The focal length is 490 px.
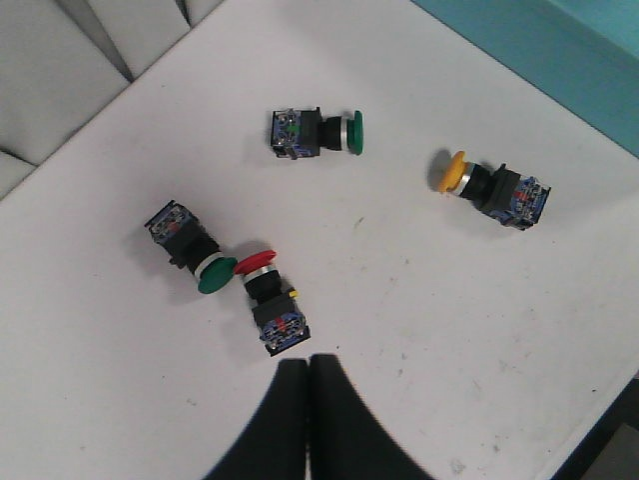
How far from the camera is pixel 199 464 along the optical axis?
1.268 ft

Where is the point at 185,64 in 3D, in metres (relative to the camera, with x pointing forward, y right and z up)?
(0.471, -0.129, 0.147)

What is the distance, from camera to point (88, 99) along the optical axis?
0.443 metres

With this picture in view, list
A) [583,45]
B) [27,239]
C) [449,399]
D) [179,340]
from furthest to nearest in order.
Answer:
[27,239] → [179,340] → [449,399] → [583,45]

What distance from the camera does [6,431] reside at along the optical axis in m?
0.408

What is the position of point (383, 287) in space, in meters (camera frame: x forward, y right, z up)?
(0.404, 0.053, -0.057)

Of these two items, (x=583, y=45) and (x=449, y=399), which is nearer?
(x=583, y=45)

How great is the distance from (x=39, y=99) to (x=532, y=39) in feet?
1.285

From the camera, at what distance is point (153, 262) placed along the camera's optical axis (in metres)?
0.428

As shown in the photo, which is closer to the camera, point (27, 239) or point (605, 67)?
point (605, 67)

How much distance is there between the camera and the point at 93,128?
0.463 m

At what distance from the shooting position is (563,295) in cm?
38.9

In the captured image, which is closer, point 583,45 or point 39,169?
point 583,45

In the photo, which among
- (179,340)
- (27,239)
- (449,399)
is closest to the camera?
(449,399)

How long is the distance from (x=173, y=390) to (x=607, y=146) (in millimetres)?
412

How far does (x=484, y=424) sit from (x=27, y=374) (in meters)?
0.375

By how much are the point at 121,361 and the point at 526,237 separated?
350mm

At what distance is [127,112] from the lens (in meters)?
0.464

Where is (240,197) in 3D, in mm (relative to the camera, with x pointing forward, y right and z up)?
(435, -71, 18)

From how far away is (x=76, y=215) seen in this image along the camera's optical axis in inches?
17.58

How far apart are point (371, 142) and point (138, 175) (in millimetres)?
215

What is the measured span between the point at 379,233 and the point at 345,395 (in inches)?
12.97

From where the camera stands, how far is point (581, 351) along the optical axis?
0.378 m
